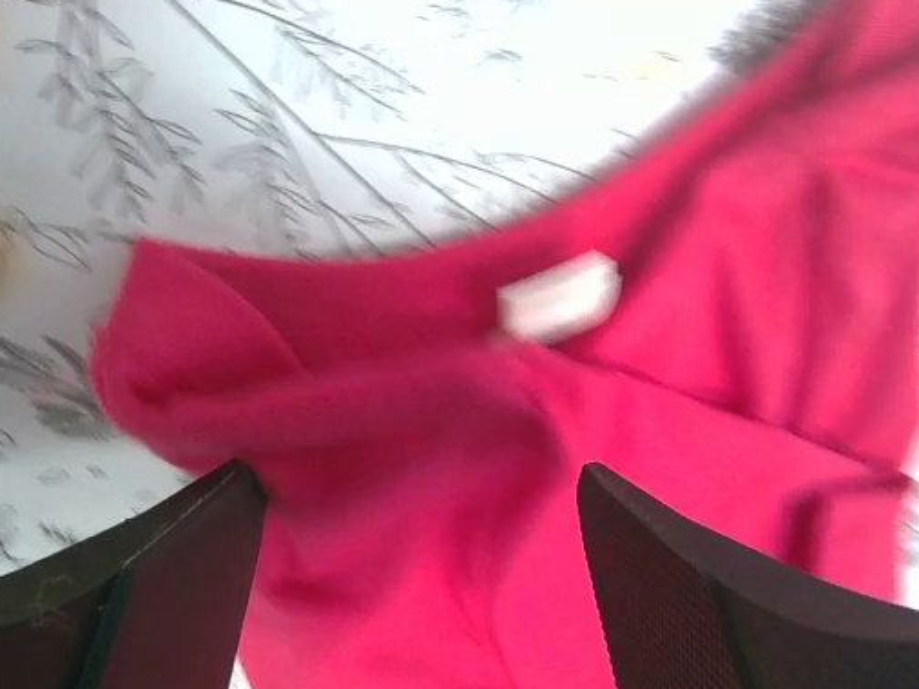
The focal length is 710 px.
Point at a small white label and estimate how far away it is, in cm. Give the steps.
Position in the image: (564, 301)
Endpoints: (548, 270), (574, 334)
Size in the image = √((574 − 548)² + (334 − 270)²) = 69 px
Actual size ≈ 1.7 cm
Depth = focal length × actual size / size in the image = 710 × 1.7 / 69 = 17.5 cm
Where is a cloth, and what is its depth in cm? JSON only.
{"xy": [419, 443], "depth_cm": 15.7}
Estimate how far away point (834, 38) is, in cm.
16.5
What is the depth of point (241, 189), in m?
0.147
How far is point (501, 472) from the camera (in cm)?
16.9
